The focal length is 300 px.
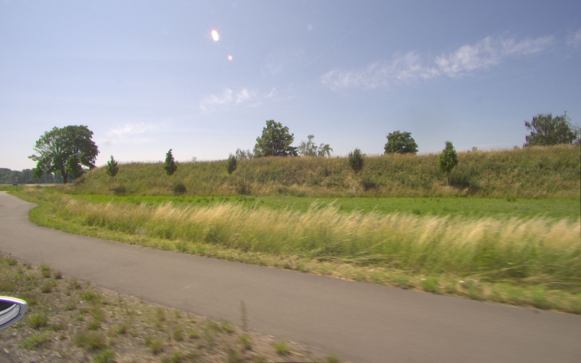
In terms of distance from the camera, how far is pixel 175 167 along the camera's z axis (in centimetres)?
4692

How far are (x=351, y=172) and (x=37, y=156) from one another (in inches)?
3224

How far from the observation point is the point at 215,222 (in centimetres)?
937

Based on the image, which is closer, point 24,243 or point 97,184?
point 24,243

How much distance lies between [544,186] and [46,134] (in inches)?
4063

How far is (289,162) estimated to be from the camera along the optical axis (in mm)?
47669

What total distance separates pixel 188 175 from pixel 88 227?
1488 inches

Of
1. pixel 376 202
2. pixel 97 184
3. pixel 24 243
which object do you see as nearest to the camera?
pixel 24 243

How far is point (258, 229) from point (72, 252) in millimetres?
4957

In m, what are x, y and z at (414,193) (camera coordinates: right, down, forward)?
(15.36, 0.74, 37.04)

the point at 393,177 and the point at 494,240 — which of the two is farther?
the point at 393,177

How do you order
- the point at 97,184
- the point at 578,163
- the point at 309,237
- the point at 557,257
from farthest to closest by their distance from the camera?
the point at 97,184, the point at 578,163, the point at 309,237, the point at 557,257

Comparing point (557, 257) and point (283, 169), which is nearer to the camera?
point (557, 257)

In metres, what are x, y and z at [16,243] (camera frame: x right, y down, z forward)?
(-8.47, 1.68, 9.15)

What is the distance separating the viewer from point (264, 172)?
4589cm

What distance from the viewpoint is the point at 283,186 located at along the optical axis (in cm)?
4358

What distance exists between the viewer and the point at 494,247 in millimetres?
5972

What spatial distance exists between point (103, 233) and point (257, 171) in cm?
3533

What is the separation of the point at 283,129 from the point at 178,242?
52.9 m

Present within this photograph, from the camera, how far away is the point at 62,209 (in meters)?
19.7

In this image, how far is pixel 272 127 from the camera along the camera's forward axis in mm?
60313

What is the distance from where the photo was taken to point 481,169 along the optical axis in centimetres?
3930

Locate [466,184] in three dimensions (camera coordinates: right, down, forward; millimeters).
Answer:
(22357, -383, 37751)
